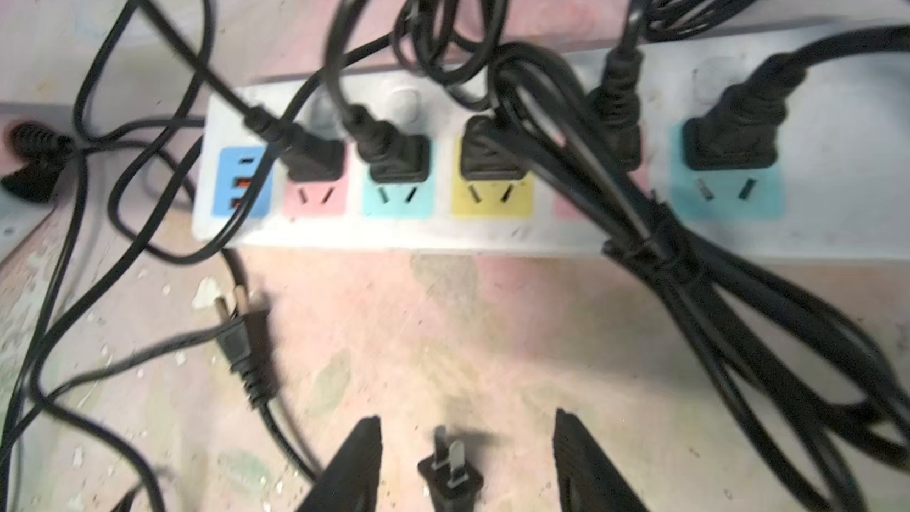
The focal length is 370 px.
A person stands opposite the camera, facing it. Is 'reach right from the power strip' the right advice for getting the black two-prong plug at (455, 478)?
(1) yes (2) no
1
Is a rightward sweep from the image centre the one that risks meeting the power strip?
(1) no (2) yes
2
